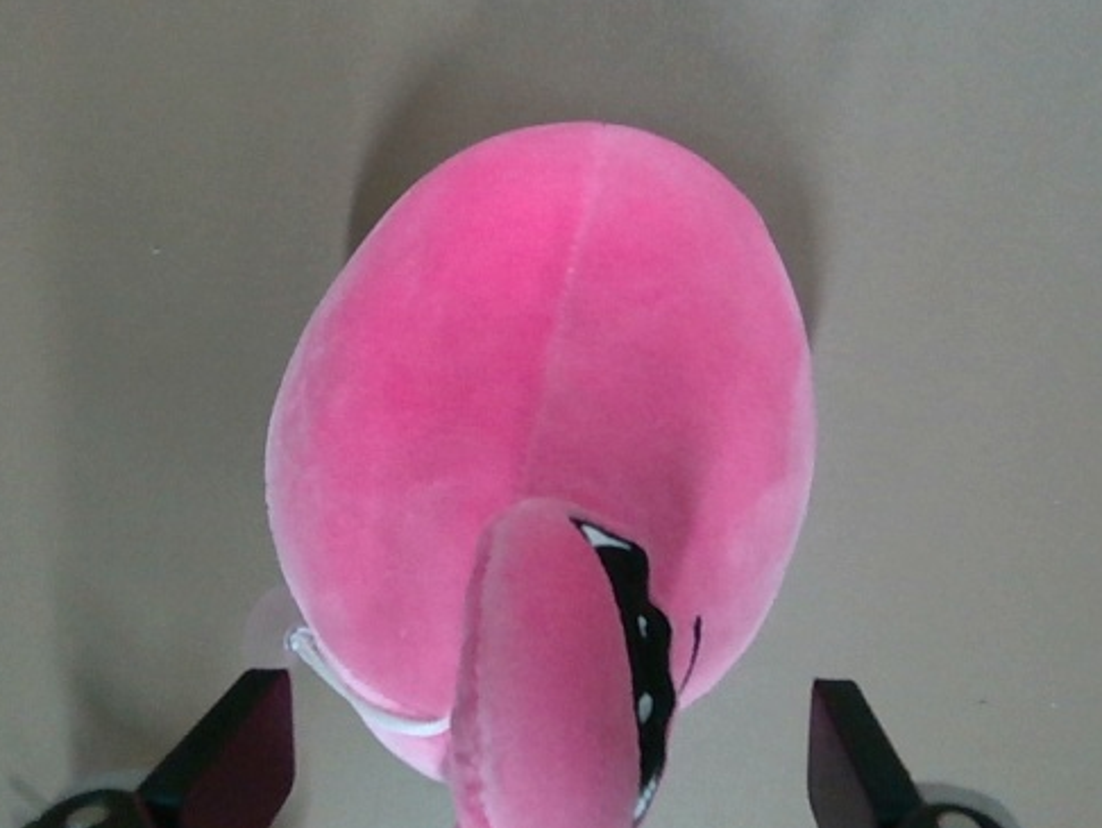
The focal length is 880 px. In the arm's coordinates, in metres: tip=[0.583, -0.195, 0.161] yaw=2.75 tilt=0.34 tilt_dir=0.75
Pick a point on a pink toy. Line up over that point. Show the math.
Pink toy: at (543, 429)
Going straight down, the gripper lands at: (552, 732)
Gap right in the picture ≈ -0.005 m
Gap up in the picture ≈ 0.050 m
Picture right, in the arm's axes = (cos(yaw), sin(yaw)) = (cos(2.75), sin(2.75)) = (-0.924, 0.382)
Picture up, in the arm's axes = (-sin(yaw), cos(yaw)) = (-0.382, -0.924)
Move = gap right × picture right + gap up × picture up = -0.005 × (-0.924, 0.382) + 0.050 × (-0.382, -0.924) = (-0.014, -0.048) m
Goal = tip + move = (0.583, -0.195) + (-0.014, -0.048) = (0.569, -0.243) m
Distance to move = √((-0.014)² + (-0.048)²) = 0.050 m
Lined up before the move (within 0.02 m)? 0.050 ≥ 0.02, so no
